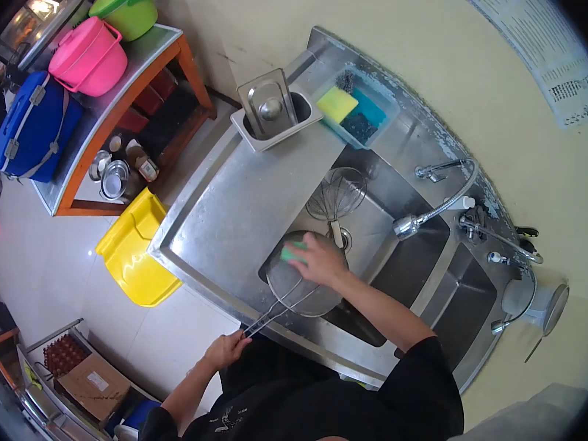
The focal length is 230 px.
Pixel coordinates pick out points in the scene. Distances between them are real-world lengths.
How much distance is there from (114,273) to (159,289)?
0.227 m

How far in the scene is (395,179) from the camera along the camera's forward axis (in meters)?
0.928

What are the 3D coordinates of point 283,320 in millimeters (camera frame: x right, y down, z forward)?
(-25, 262, 553)

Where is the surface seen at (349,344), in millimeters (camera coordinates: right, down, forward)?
(164, 359, 571)

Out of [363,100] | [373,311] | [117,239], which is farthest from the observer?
[117,239]

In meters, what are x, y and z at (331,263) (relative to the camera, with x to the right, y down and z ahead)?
(0.085, 0.096, 0.498)

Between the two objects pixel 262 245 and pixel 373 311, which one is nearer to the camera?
pixel 373 311

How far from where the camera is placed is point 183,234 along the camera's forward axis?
0.515 m

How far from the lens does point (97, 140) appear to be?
0.518 meters

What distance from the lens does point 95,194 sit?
919 mm

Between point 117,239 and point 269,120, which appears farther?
point 117,239

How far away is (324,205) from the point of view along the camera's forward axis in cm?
87.7

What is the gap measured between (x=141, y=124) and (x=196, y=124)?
1.200ft

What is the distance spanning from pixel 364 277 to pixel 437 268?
0.336 meters

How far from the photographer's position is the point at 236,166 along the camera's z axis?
1.752ft

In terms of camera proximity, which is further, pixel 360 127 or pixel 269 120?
pixel 360 127

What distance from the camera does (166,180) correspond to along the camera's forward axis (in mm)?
1291

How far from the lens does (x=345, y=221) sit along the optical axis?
893mm

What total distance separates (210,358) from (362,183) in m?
0.761

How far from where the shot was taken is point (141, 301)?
0.758 metres

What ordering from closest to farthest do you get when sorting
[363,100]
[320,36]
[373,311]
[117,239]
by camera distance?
[373,311]
[320,36]
[363,100]
[117,239]

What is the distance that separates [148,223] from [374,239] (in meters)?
0.956

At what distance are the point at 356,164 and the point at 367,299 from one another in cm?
53.4
